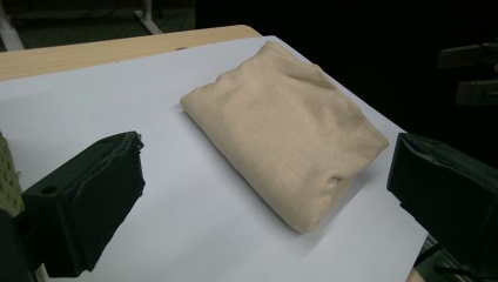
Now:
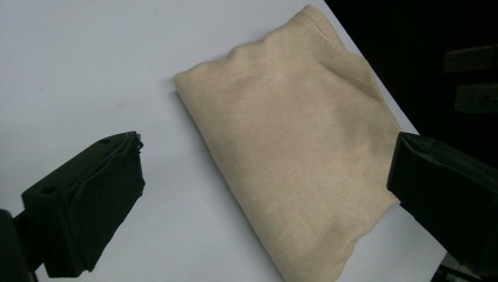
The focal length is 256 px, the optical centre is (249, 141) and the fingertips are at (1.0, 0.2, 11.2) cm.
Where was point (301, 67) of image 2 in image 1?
[271, 79]
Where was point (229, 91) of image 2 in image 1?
[220, 99]
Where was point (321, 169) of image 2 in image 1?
[299, 140]
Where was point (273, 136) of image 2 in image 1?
[256, 120]
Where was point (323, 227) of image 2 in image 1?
[306, 172]
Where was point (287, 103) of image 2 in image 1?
[264, 101]
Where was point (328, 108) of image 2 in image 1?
[297, 102]
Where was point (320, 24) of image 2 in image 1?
[277, 49]
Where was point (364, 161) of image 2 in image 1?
[335, 134]
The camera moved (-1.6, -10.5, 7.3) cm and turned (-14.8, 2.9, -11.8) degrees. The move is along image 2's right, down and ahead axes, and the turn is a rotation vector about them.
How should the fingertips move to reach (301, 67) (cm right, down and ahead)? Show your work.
Match in image 1: (271, 79)
Lens distortion: small
Without the rotation = (271, 79) rotated by (14.8, -2.9, 11.8) degrees = (280, 9)
Parallax in y = 9 - 67 = -58 px
Pixels from centre = 9 - 141 = -132 px
Depth = (focal length * move down - pixels from centre * move ahead) / parallax = (256 * (-10.5) - (-132) * 7.3) / (-58) = (-2688 - (-963.6)) / (-58) = -1724.4 / (-58) = 29.7 cm
Right of the camera = (x - centre x) * depth / focal length = (301 - 249) * 29.7 / 256 = 6.0 cm
Down from the camera = (y - centre y) * depth / focal length = (67 - 141) * 29.7 / 256 = -8.6 cm
Offset = (right, down, depth) - fingertips = (6.0, -8.6, 29.7) - (1.0, 0.2, 11.2) = (5.0, -8.8, 18.5) cm
Between the fingers? no
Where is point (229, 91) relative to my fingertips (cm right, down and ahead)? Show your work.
Match in image 1: (220, 99)
Lens distortion: small
Without the rotation = (220, 99) rotated by (14.8, -2.9, 11.8) degrees = (221, 19)
Parallax in y = 19 - 91 = -72 px
Pixels from centre = 19 - 141 = -122 px
Depth = (focal length * move down - pixels from centre * move ahead) / parallax = (256 * (-10.5) - (-122) * 7.3) / (-72) = (-2688 - (-890.6)) / (-72) = -1797.4 / (-72) = 25.0 cm
Right of the camera = (x - centre x) * depth / focal length = (229 - 249) * 25.0 / 256 = -2.0 cm
Down from the camera = (y - centre y) * depth / focal length = (91 - 141) * 25.0 / 256 = -4.9 cm
Offset = (right, down, depth) - fingertips = (-2.0, -4.9, 25.0) - (1.0, 0.2, 11.2) = (-3.0, -5.1, 13.8) cm
Between the fingers? no
